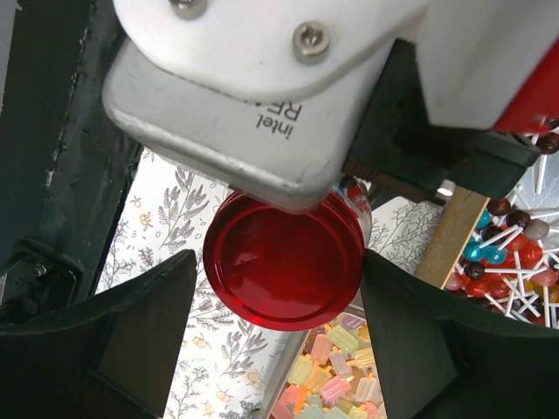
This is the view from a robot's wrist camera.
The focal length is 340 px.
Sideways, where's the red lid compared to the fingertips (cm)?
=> 0.3 to the right
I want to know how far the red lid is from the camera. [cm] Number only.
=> 13.2
